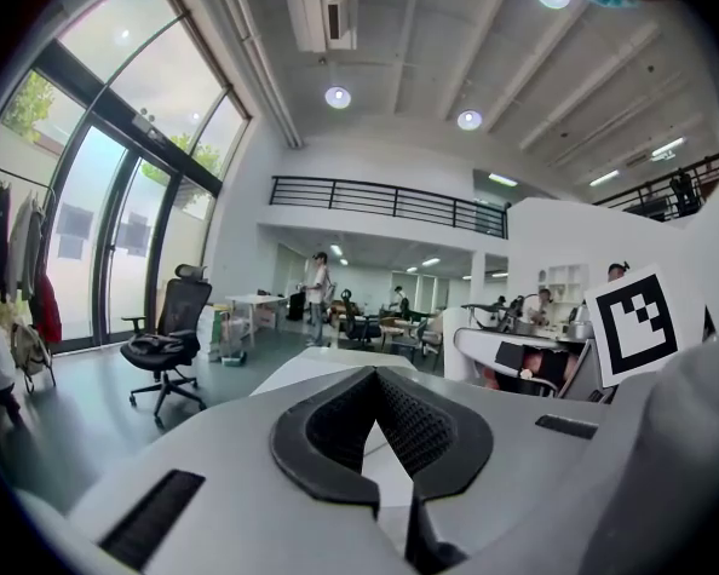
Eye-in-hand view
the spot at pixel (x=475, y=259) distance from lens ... 3.74 m
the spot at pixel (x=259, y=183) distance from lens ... 3.60 m
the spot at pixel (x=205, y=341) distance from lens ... 1.90 m
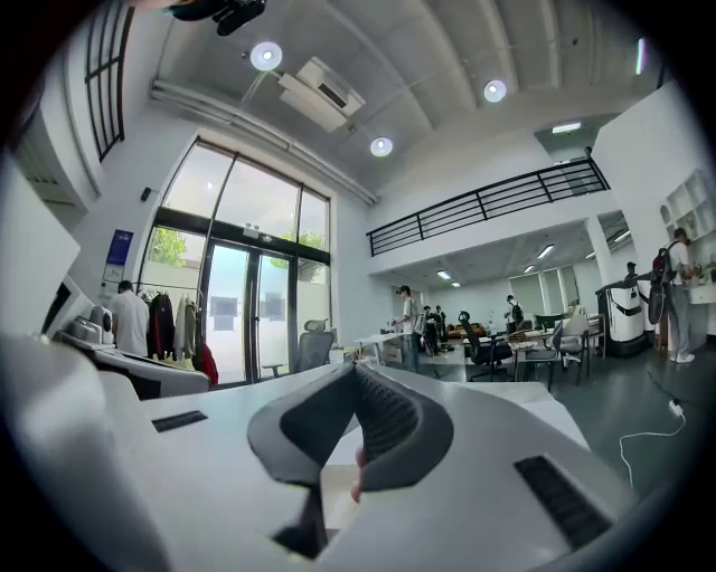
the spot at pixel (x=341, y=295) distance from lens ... 3.93 m
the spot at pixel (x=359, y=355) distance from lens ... 2.98 m
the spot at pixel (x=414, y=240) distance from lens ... 4.06 m
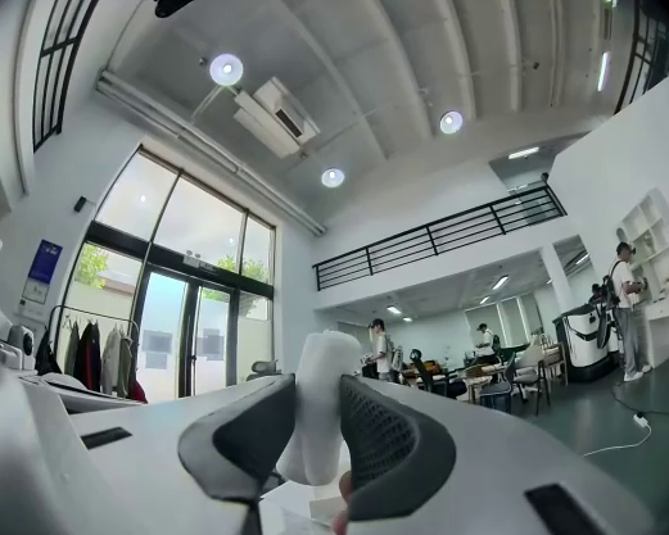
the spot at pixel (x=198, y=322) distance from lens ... 2.59 m
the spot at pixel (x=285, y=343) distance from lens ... 3.78 m
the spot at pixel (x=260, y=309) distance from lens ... 3.83 m
